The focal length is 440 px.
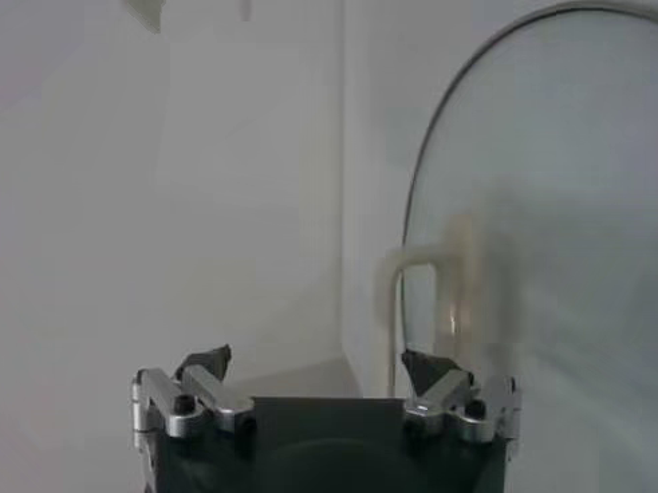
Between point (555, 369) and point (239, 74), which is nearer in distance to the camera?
point (555, 369)

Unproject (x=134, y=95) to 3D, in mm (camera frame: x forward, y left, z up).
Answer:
(510, 230, 178)

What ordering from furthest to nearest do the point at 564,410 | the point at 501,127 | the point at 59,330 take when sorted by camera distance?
the point at 59,330, the point at 501,127, the point at 564,410

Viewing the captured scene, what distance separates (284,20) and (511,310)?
17.35 inches

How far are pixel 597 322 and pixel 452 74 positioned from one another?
0.583 ft

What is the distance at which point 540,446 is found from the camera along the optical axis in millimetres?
221

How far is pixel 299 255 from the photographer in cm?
60.4

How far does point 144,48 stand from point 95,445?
0.550 meters

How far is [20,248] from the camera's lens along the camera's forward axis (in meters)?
0.528

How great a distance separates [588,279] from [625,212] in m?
0.031

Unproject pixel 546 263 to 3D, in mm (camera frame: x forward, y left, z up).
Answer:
(209, -99, -8)

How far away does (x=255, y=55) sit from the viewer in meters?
0.526

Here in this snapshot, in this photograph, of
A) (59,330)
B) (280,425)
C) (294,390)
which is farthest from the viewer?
(294,390)

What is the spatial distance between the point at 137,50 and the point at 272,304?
0.359 meters

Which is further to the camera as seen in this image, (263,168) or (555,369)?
(263,168)

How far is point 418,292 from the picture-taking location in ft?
1.129

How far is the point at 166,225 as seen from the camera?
55.7 cm

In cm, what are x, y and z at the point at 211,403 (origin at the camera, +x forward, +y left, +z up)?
(15.5, 4.3, -5.7)

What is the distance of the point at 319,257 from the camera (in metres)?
0.611

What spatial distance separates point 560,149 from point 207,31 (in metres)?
0.447

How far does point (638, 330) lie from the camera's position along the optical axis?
166 mm

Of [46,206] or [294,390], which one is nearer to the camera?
[46,206]

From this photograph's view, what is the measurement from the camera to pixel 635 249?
0.165m
